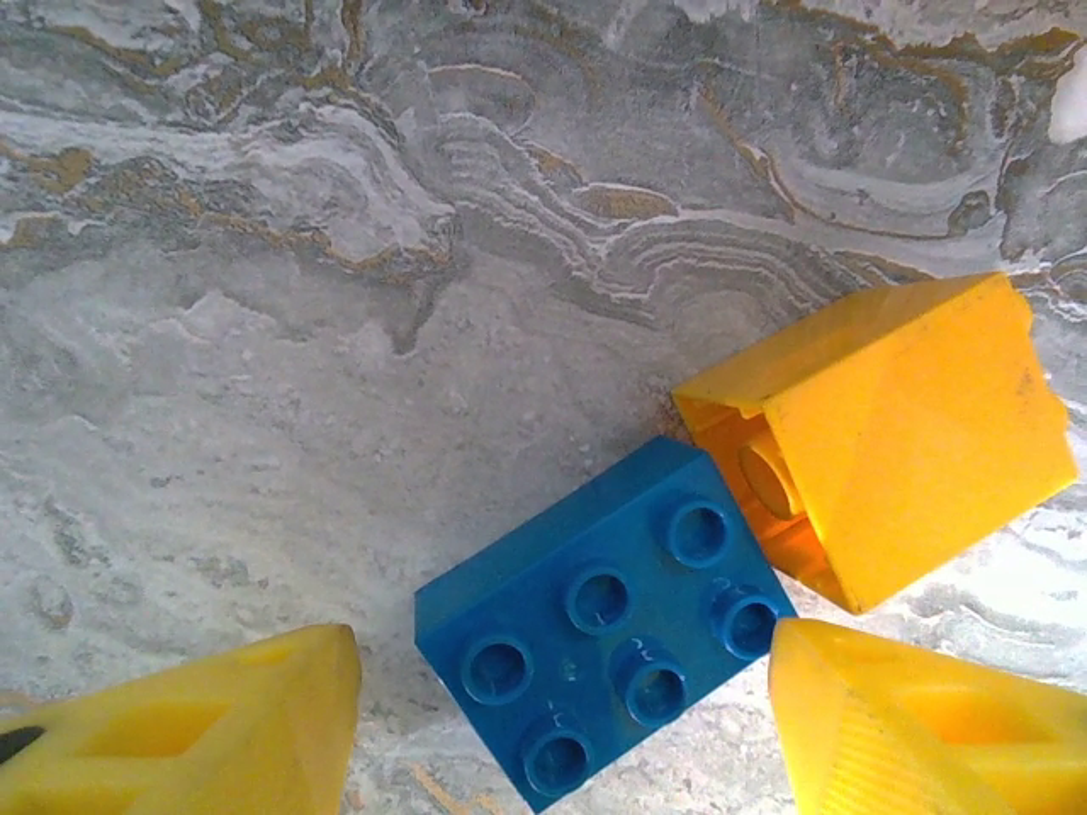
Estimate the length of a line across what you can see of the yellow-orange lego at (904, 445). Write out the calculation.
Actual size ~ 4.2 cm
Endpoints: (823, 310), (966, 547)
Size in the image = sqrt((966 - 823)**2 + (547 - 310)**2) = 277 px
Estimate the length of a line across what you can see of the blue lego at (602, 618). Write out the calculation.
Actual size ~ 4.6 cm
Endpoints: (464, 711), (744, 524)
Size in the image = sqrt((744 - 464)**2 + (711 - 524)**2) = 337 px
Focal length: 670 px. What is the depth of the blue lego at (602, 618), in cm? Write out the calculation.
Depth = focal length * actual size / size in the image = 670 * 4.6 / 337 = 9.1 cm
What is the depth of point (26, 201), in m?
0.091
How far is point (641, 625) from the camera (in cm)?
9.2
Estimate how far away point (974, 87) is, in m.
0.118
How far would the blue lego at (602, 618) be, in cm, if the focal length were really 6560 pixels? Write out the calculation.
Depth = focal length * actual size / size in the image = 6560 * 4.6 / 337 = 89.5 cm
